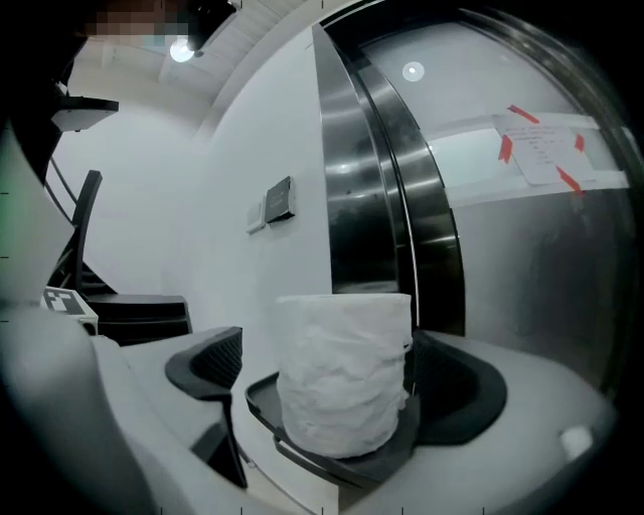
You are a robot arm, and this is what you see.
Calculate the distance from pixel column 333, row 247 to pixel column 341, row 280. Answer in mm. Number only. 38
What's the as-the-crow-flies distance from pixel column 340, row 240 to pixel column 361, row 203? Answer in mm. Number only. 48
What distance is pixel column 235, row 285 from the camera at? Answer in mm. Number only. 417
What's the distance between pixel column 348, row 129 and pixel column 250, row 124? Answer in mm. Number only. 691
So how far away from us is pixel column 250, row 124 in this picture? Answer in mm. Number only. 542
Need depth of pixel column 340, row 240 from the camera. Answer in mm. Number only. 172
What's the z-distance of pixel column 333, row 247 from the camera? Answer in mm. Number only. 176
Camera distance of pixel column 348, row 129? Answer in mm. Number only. 178
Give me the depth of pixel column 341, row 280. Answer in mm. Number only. 166
